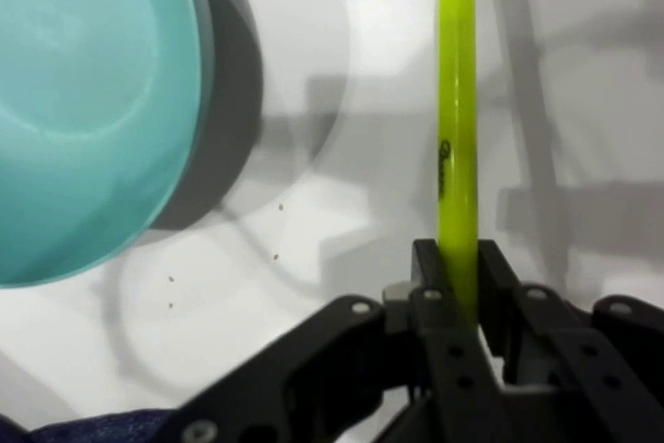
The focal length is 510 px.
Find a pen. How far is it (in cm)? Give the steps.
Position in the image: (458, 107)
Edges: (437, 149), (476, 149)
Size in pixels = 476 − 437 = 39 px
Physical size ≈ 1.2 cm
Depth = focal length × physical size ÷ size in pixels = 510 × 1.2 ÷ 39 = 15.7 cm
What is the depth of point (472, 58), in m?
0.16
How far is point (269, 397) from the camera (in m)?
0.09
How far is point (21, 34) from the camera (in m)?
0.21
